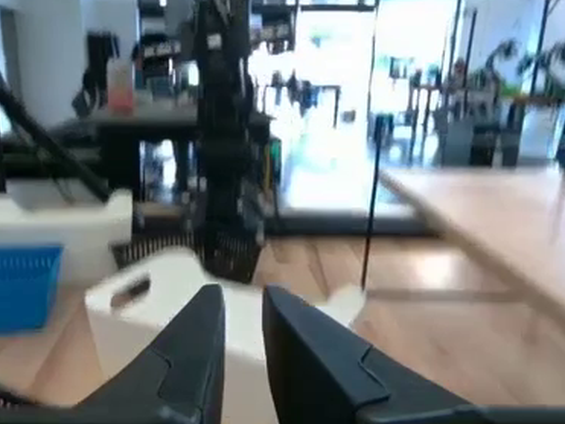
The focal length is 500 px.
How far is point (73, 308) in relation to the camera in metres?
0.511

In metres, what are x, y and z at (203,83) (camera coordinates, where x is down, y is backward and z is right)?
(-0.155, -0.596, -0.097)

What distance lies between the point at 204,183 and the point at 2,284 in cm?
34.9

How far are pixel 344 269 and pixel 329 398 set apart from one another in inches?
23.91

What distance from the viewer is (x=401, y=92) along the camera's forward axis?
3.945 meters

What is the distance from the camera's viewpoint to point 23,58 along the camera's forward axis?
12.419 feet

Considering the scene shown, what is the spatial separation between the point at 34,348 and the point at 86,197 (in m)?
0.472

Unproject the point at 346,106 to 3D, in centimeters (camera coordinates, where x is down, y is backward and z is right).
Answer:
(-79.4, -388.3, 46.2)

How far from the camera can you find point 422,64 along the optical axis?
3936 millimetres

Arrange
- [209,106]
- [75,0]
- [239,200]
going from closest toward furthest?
[209,106]
[239,200]
[75,0]

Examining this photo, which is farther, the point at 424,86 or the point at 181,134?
the point at 424,86

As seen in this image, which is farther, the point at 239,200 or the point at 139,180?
the point at 139,180

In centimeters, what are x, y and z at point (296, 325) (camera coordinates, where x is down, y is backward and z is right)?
(1.9, -8.5, 0.2)

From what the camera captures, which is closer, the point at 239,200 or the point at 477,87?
the point at 239,200

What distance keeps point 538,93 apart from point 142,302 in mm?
3950

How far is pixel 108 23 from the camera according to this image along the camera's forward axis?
12.593 ft

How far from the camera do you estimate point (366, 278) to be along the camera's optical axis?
0.645 m

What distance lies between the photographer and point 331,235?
0.794 metres

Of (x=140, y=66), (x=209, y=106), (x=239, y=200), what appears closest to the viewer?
(x=140, y=66)

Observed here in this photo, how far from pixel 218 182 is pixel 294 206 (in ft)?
0.549

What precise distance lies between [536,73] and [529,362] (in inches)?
152.37

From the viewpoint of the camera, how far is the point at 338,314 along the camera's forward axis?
0.393 metres

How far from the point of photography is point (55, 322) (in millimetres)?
483
